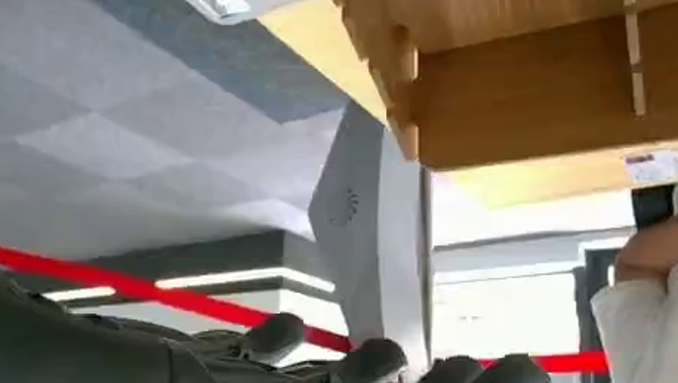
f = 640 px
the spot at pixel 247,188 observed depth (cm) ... 291.3
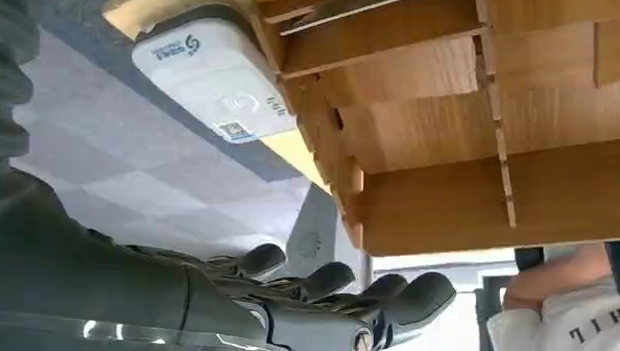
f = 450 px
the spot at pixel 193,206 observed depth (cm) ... 267.4
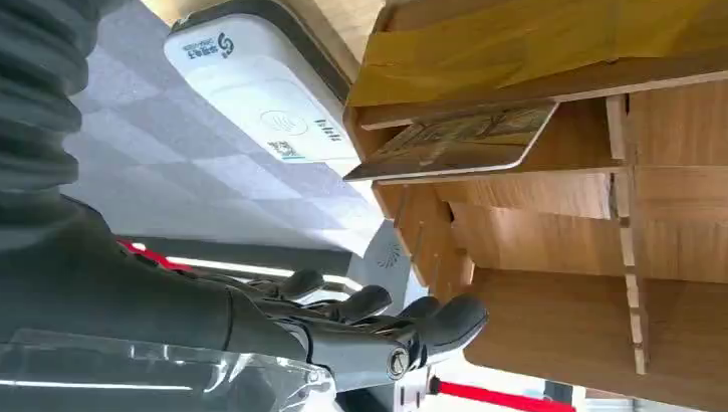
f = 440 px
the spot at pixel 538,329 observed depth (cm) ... 24.6
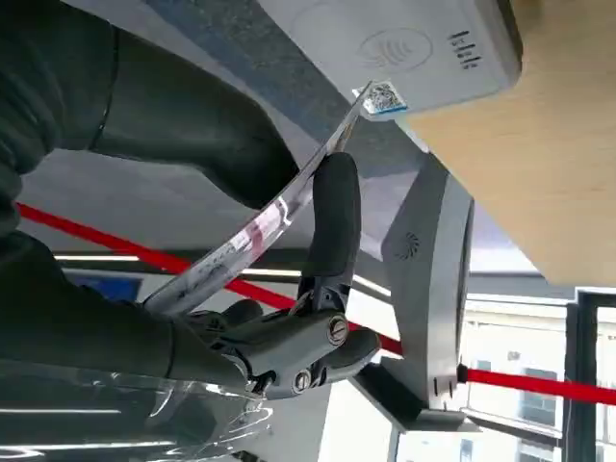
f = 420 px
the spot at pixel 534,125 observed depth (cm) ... 26.2
